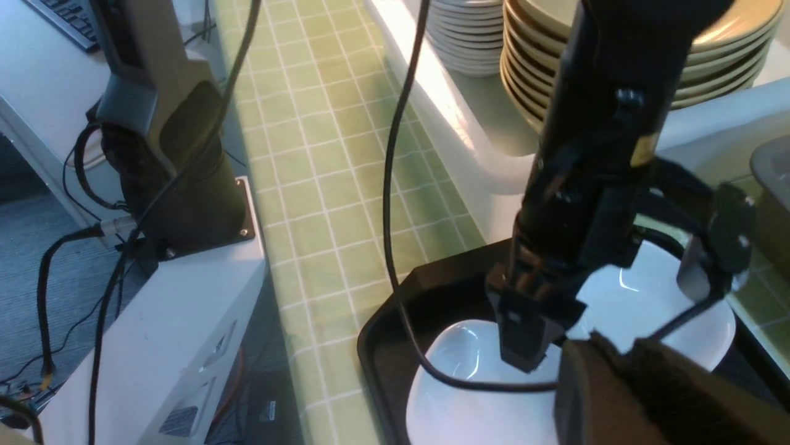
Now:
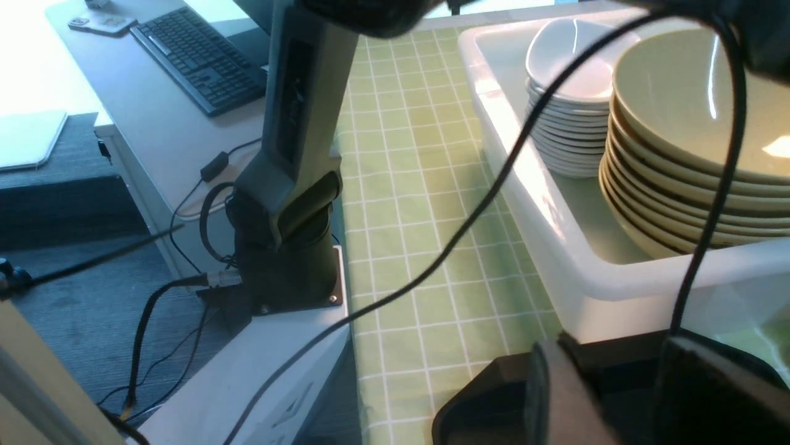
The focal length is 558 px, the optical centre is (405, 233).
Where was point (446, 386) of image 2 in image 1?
[368, 303]
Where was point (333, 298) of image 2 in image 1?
[244, 231]
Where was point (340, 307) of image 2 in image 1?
[253, 240]
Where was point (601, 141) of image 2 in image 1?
[499, 33]
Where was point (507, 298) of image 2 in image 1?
[423, 208]
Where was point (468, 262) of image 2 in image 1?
[379, 177]
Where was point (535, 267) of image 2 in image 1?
[447, 172]
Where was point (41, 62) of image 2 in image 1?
out of view
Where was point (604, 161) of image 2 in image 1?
[504, 54]
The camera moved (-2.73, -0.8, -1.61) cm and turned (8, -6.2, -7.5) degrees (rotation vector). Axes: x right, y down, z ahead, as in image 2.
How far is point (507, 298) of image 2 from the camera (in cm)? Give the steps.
Same point in image 1: (423, 208)
Lens distortion: small
Without the rotation = (423, 208) rotated by (-8, 6.2, 7.5) degrees = (482, 293)
Disparity in x = 482 − 507 = -25 px
Pixels from centre = 482 − 405 = 77 px
Depth = (focal length × move right − pixels from centre × move ahead) / disparity = (558 × (-2.73) − 77 × (-1.61)) / (-25) = (-1523.34 − (-123.97)) / (-25) = -1399.37 / (-25) = 56.0 cm
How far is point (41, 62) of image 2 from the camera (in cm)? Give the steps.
Same point in image 1: out of view, so can't triangulate
Depth by eye ≈ 163.0 cm
